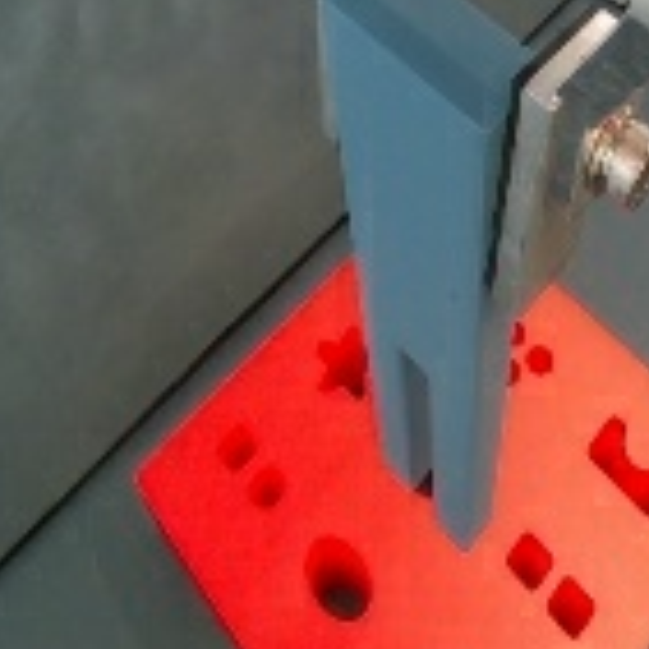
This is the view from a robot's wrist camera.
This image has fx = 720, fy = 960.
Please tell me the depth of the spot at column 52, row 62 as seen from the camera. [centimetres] 41
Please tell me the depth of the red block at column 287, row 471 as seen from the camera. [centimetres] 38
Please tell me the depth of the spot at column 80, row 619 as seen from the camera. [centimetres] 41
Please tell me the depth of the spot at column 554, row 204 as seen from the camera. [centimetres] 12
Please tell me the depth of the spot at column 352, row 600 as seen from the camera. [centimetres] 38
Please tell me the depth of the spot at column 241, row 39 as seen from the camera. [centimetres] 47
